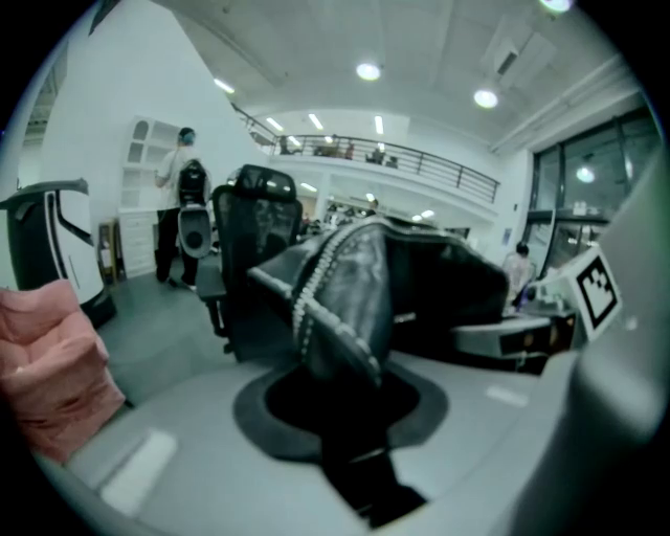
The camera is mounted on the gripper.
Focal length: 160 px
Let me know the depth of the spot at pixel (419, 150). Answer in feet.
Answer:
11.8
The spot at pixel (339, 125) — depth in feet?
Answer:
12.7
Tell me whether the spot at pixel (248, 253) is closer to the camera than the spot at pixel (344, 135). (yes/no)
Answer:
Yes
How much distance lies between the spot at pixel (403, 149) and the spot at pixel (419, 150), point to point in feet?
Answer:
1.6
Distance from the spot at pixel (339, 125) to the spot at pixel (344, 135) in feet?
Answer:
1.2
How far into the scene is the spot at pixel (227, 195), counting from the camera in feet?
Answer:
2.1
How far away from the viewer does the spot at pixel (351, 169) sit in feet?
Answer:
13.2
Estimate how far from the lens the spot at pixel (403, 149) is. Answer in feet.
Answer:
12.0
